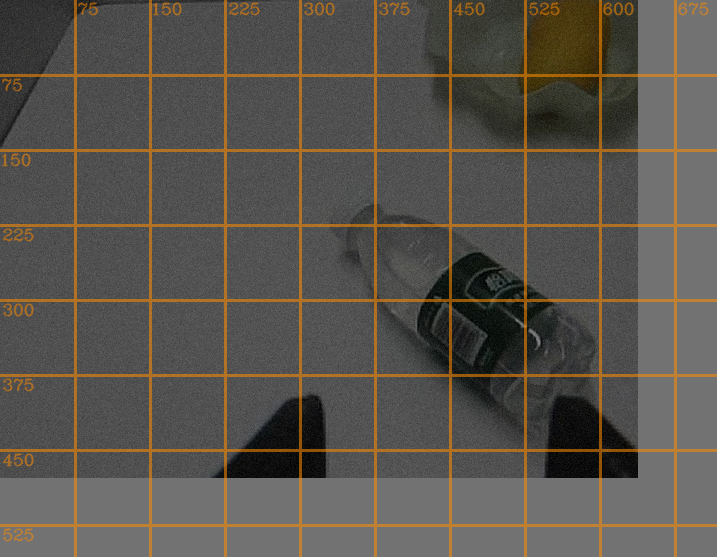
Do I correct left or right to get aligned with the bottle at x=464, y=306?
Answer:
right
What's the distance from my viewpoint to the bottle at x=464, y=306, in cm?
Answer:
approx. 38.3 centimeters
